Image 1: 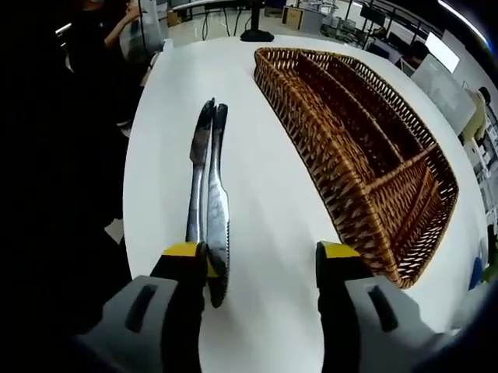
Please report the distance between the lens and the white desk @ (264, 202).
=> Approx. 5.8 inches
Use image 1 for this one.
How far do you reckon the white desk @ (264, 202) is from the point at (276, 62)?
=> Approx. 9.5 inches
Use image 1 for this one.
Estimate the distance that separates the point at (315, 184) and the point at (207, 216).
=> Approx. 4.2 inches
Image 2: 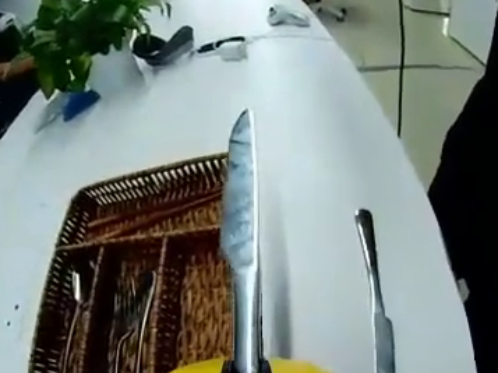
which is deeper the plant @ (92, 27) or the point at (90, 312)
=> The plant @ (92, 27)
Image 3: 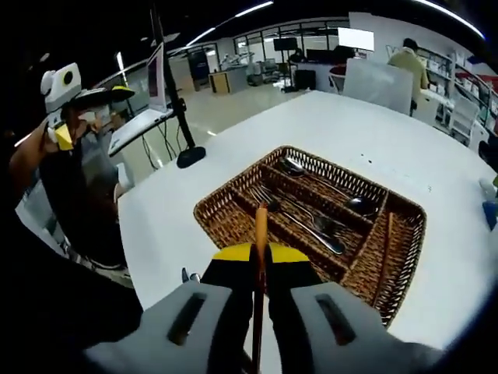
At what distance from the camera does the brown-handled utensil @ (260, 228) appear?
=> Approx. 4.6 inches
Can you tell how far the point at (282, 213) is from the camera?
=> Approx. 11.5 inches
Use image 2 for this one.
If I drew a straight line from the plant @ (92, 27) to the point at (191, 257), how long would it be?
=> Approx. 20.8 inches
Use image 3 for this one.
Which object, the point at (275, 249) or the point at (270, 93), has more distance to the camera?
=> The point at (270, 93)
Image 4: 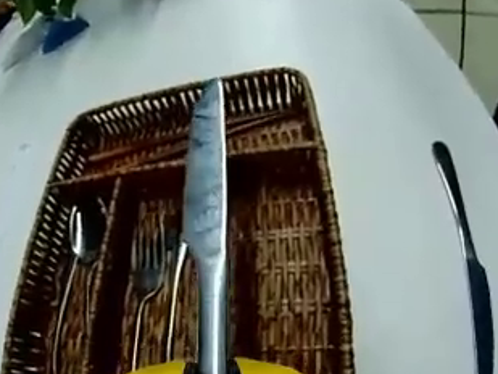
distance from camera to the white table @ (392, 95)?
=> Approx. 13.0 inches
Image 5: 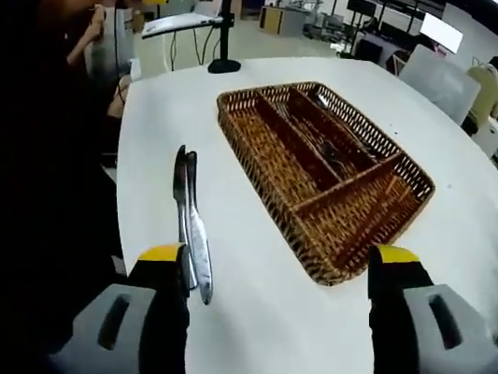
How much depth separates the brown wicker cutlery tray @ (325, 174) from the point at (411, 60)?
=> Approx. 14.3 inches
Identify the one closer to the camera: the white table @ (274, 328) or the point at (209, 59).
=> The white table @ (274, 328)
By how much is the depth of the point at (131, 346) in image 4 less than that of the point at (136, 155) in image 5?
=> 3.0 inches
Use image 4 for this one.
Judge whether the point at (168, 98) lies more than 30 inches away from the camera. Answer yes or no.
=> No
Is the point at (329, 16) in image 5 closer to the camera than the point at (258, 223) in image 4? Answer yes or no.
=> No
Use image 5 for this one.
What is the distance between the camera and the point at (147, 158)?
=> Approx. 11.9 inches
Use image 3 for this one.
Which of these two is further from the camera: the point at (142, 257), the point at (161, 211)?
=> The point at (161, 211)
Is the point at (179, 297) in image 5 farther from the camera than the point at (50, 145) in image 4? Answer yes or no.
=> No
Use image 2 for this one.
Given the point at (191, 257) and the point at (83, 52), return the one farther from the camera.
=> The point at (83, 52)
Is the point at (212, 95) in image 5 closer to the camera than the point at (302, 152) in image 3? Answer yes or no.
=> No
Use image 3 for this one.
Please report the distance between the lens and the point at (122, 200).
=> Approx. 15.8 inches
